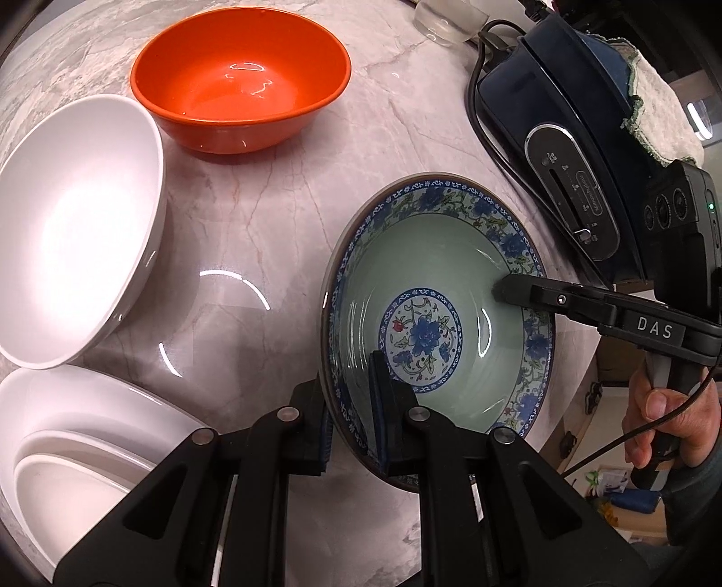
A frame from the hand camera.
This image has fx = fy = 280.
Which lies at a shorter distance from the camera: the orange bowl @ x=243, y=76 or the point at x=531, y=437?
orange bowl @ x=243, y=76
Between the point at x=296, y=101 and the point at x=411, y=394, what's closest to the camera?
point at x=411, y=394
Q: distance between the orange bowl @ x=243, y=76 and the point at x=506, y=117 (inches)?
9.1
What's the z-distance of the point at x=381, y=514 from the camera (inches)?
5.2
Camera-to-point at x=492, y=393 range (inches)?
5.8
